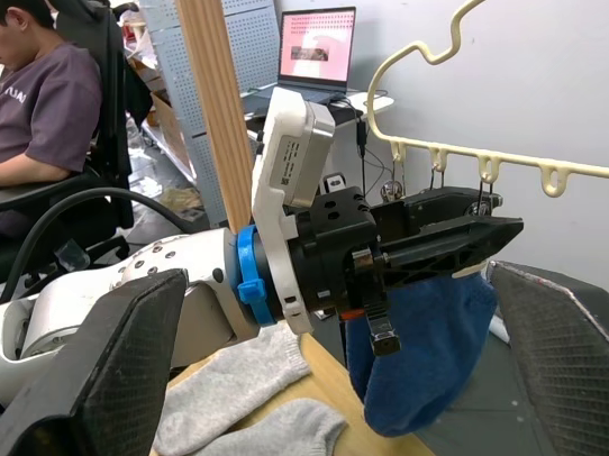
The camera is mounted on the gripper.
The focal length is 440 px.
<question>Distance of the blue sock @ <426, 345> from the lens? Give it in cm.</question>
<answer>32 centimeters</answer>
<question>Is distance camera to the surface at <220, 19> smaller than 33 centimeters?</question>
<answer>nope</answer>
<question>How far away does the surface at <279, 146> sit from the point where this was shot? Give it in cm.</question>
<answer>19 centimeters</answer>
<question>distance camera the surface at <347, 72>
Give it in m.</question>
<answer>1.36 meters</answer>
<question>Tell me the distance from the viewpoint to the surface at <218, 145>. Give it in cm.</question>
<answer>53 centimeters</answer>
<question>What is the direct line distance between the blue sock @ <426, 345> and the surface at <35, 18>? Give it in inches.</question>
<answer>50 inches</answer>
